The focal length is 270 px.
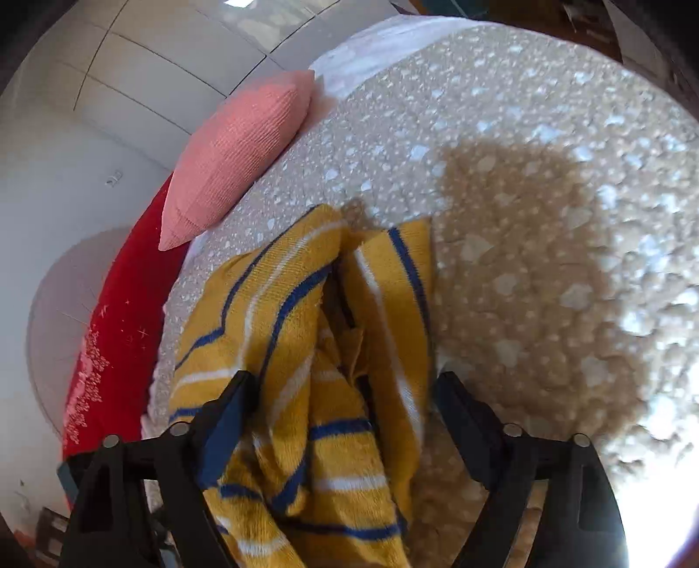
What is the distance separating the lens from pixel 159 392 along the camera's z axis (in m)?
0.426

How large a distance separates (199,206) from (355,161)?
0.329m

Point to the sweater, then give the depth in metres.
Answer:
[323, 393], 0.107 metres

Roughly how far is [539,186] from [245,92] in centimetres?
41.7

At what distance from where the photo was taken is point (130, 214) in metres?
1.381

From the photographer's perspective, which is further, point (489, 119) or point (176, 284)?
point (176, 284)

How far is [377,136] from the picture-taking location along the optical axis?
22.0 cm

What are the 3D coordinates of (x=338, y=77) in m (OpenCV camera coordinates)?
(-0.013, -0.486, 0.432)

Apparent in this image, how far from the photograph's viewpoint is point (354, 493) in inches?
3.29

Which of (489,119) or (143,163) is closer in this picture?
(489,119)

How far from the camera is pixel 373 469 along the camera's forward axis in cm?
8.9

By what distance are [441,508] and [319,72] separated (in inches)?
36.00

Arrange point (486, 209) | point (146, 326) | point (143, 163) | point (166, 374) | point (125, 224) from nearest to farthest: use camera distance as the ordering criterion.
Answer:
point (486, 209), point (166, 374), point (146, 326), point (125, 224), point (143, 163)

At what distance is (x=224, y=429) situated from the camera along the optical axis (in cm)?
8.0

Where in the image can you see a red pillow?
(108, 350)

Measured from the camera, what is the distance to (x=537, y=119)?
111 mm

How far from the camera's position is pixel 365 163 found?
0.216 m

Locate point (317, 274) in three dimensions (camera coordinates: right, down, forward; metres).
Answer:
(-0.013, -0.013, 0.125)

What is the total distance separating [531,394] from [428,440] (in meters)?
0.050
